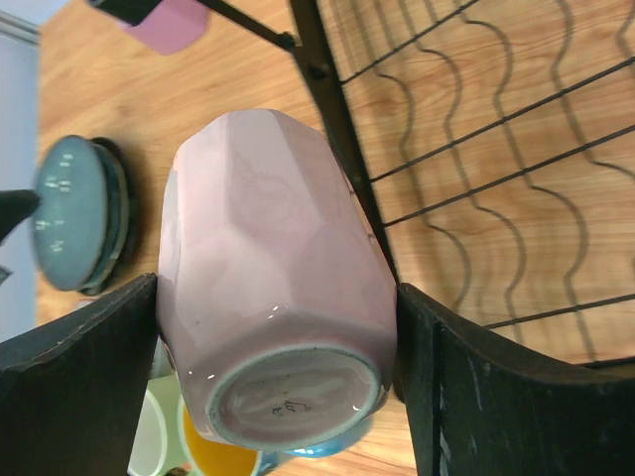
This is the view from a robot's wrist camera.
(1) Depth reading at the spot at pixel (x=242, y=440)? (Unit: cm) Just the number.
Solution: 12.0
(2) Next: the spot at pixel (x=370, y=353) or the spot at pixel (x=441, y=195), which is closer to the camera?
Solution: spot at pixel (x=370, y=353)
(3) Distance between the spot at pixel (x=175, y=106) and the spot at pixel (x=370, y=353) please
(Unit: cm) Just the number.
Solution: 49.5
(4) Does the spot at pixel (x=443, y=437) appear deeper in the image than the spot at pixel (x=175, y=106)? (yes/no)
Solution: no
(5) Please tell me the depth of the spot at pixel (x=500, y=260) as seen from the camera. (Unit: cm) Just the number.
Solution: 30.6
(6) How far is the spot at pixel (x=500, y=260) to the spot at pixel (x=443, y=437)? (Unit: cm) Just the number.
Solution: 23.2
